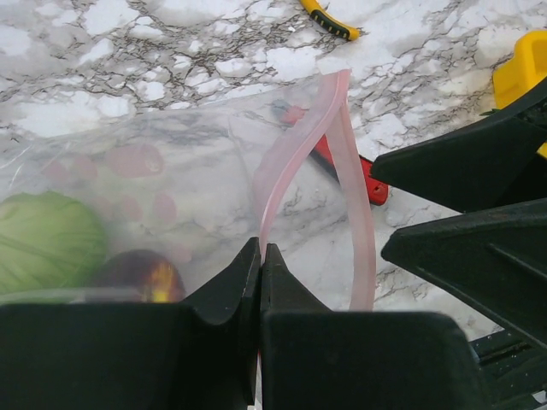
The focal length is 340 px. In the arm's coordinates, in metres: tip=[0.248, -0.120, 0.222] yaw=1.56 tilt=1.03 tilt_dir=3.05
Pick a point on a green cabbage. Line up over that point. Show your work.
Green cabbage: at (52, 237)
Going straight down, the gripper lands at: (245, 255)
Error right in the picture ≈ -0.161 m
Error up in the picture ≈ 0.015 m
Picture right, in the arm's axes = (cos(yaw), sin(yaw)) = (cos(1.56), sin(1.56)) = (0.011, 1.000)
Picture up, in the arm's axes = (-sin(yaw), cos(yaw)) = (-1.000, 0.011)
Move = error right × picture right + error up × picture up = -0.161 × (0.011, 1.000) + 0.015 × (-1.000, 0.011) = (-0.017, -0.161) m
Target = tip + move = (0.248, -0.120) + (-0.017, -0.161) = (0.231, -0.281) m
Distance to move = √((-0.017)² + (-0.161)²) = 0.162 m
Lined up already (within 0.02 m)? 0.162 ≥ 0.02, so no
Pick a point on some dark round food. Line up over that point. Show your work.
Dark round food: at (141, 269)
Going straight down, the gripper lands at: (245, 255)
Error right in the picture ≈ -0.102 m
Error up in the picture ≈ -0.013 m
Picture right, in the arm's axes = (cos(yaw), sin(yaw)) = (cos(1.56), sin(1.56)) = (0.011, 1.000)
Picture up, in the arm's axes = (-sin(yaw), cos(yaw)) = (-1.000, 0.011)
Move = error right × picture right + error up × picture up = -0.102 × (0.011, 1.000) + (-0.013) × (-1.000, 0.011) = (0.012, -0.102) m
Target = tip + move = (0.248, -0.120) + (0.012, -0.102) = (0.260, -0.222) m
Distance to move = √(0.012² + (-0.102)²) = 0.103 m
Lined up already (within 0.02 m)? 0.103 ≥ 0.02, so no
